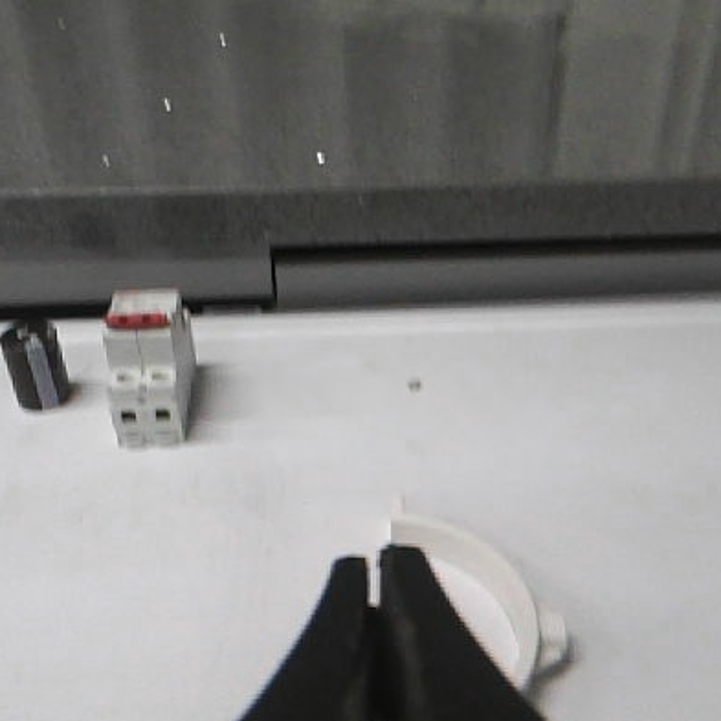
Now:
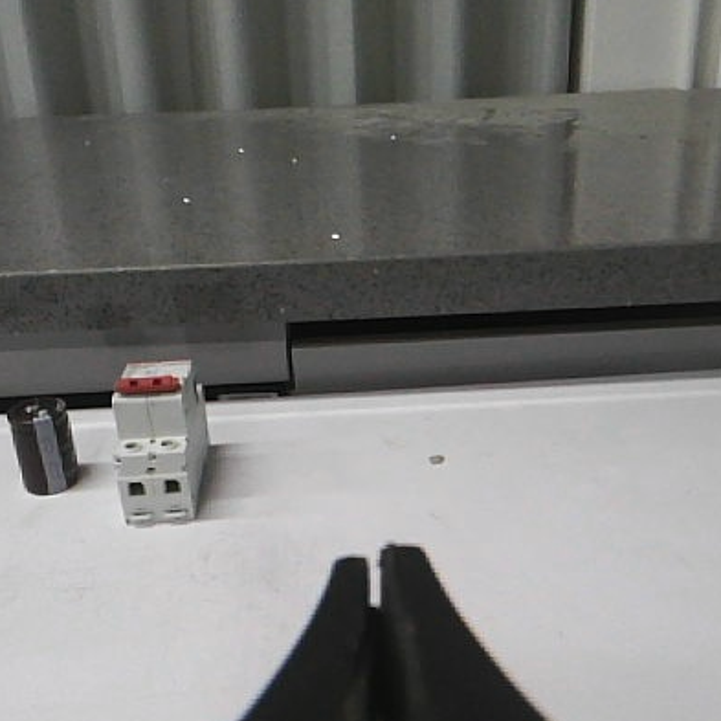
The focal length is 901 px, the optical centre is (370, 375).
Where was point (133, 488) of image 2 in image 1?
[125, 417]
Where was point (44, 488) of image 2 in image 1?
[38, 405]
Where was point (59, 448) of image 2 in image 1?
[51, 372]
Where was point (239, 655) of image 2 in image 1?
[228, 582]
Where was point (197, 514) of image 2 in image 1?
[186, 437]
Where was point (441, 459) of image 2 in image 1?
[419, 384]
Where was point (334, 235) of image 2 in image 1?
[319, 155]
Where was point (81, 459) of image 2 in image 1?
[72, 377]
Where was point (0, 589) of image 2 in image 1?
[1, 511]
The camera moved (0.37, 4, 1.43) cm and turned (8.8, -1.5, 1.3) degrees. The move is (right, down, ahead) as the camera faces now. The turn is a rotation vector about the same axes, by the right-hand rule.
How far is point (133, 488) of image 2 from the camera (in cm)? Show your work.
Same point in image 1: (125, 417)
Lens distortion: small
With the camera's turn undone = (125, 417) rotated by (-8.8, 1.5, -1.3) degrees = (148, 562)
Disparity in y = 562 − 488 = 74 px
Pixels from centre = 562 − 375 = 187 px
Depth = (focal length × move down − pixels from centre × move ahead) / disparity = (901 × 4 − 187 × 1.43) / 74 = (3604 − 267.41) / 74 = 3336.59 / 74 = 45.1 cm
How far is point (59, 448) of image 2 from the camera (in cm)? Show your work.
Same point in image 1: (51, 372)
Lens distortion: small
With the camera's turn undone = (51, 372) rotated by (-8.8, 1.5, -1.3) degrees = (75, 518)
Disparity in y = 518 − 448 = 70 px
Pixels from centre = 518 − 375 = 143 px
Depth = (focal length × move down − pixels from centre × move ahead) / disparity = (901 × 4 − 143 × 1.43) / 70 = (3604 − 204.49) / 70 = 3399.51 / 70 = 48.6 cm
